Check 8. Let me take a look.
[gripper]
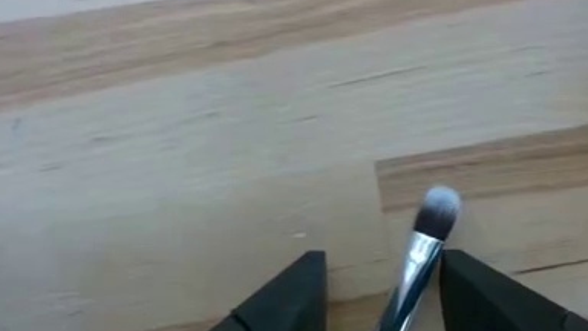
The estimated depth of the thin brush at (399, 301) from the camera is 10.9 cm.
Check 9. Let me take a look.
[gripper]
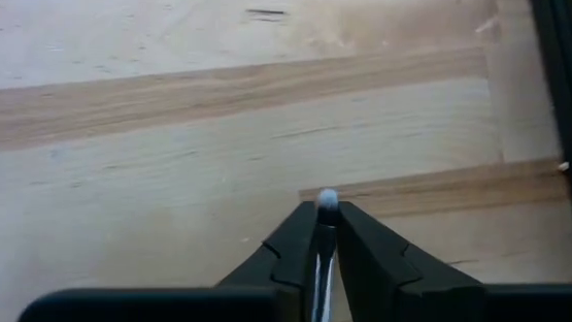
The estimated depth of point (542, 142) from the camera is 11.6 cm.
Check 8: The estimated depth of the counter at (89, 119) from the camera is 11.8 cm.
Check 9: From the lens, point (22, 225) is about 10.4 cm away.
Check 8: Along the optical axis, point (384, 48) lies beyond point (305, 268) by 2.2 cm.
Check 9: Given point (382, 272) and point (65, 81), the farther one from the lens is point (65, 81).
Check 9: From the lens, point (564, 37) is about 10.8 cm away.
